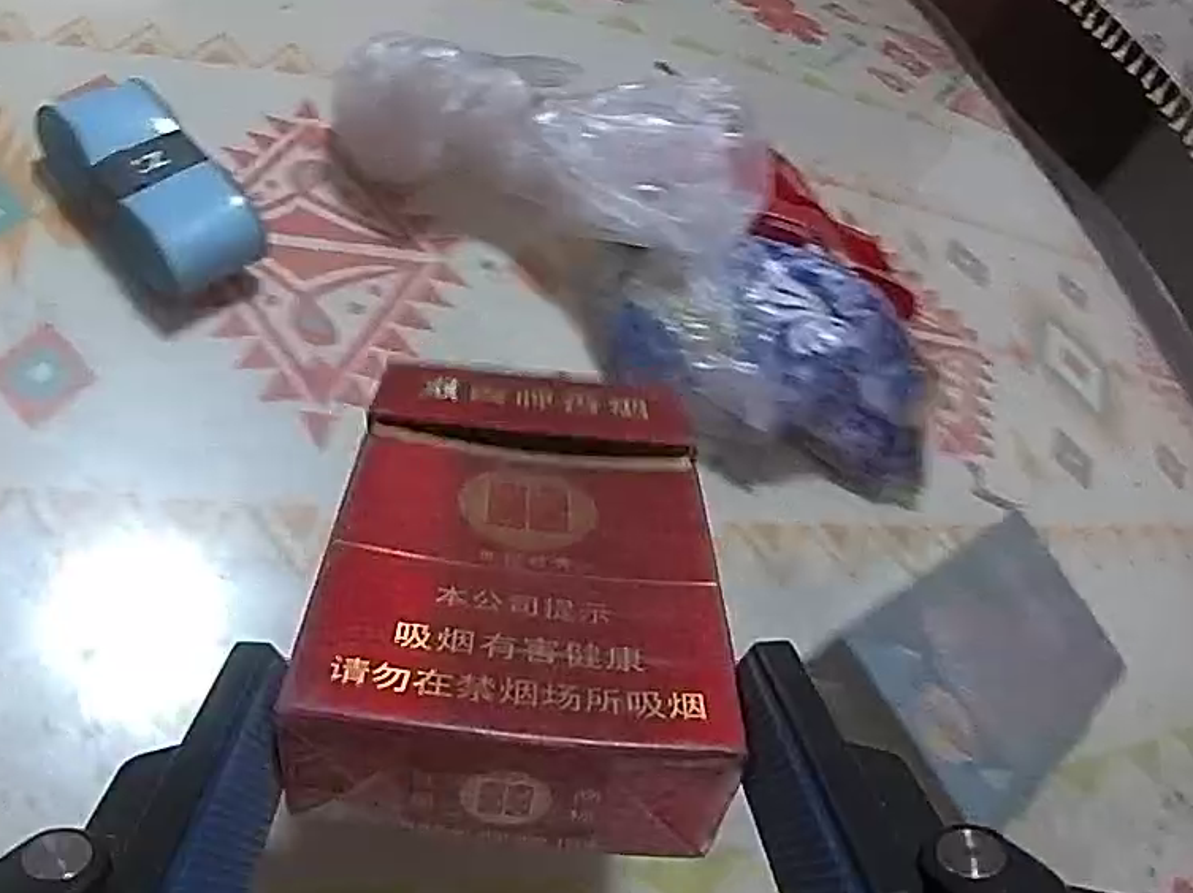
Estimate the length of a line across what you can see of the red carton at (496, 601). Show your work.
True span ≈ 5.0 cm
Edges: (316, 578), (726, 632)
Span in pixels = √((726 - 316)² + (632 - 578)²) = 414 px
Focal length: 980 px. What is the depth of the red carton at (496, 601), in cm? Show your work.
Depth = focal length × true span / span in pixels = 980 × 5.0 / 414 = 11.8 cm
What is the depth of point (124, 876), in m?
0.071
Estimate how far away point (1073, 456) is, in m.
0.289
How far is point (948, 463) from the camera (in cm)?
26.0
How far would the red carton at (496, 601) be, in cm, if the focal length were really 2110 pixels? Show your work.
Depth = focal length × true span / span in pixels = 2110 × 5.0 / 414 = 25.5 cm
